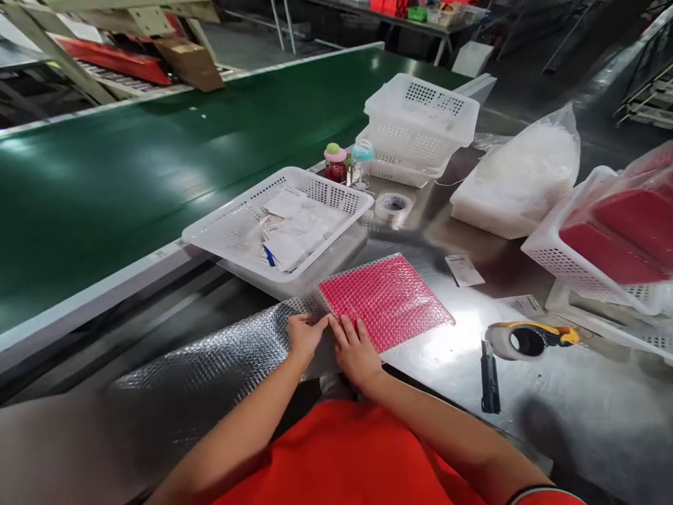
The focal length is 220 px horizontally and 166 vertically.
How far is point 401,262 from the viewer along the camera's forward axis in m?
0.531

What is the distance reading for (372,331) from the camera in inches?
17.72

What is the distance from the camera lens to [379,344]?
43.6 cm

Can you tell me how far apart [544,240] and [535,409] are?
1.624 ft

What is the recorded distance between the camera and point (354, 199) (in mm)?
672

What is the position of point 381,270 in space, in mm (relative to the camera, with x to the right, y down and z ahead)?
(109, 58, 523)

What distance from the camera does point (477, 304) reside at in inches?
21.58

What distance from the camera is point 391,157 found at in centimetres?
71.7

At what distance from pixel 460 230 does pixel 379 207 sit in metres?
0.307

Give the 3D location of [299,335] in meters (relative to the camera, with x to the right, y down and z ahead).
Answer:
(-0.065, 0.204, 0.428)

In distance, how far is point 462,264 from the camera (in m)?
0.613

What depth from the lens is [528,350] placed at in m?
0.476

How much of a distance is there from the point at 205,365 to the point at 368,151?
33.32 inches

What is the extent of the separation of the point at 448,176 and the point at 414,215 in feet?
0.819

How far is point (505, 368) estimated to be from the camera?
1.501ft

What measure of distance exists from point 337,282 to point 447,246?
1.718 ft

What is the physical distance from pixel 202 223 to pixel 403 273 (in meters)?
0.523

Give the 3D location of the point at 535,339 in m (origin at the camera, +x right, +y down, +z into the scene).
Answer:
(0.502, 0.292, 0.477)
